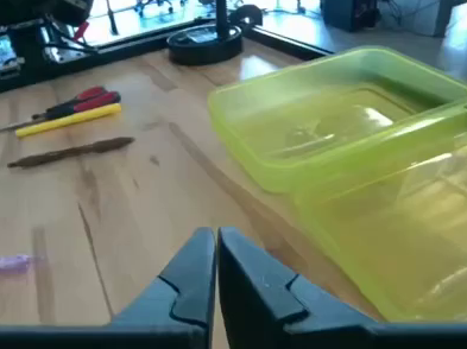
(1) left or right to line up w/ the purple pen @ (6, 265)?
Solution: left
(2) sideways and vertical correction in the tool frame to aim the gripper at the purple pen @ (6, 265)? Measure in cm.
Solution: left by 14.6, down by 10.6
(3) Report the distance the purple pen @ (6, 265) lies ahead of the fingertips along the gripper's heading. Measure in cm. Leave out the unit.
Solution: 15.5
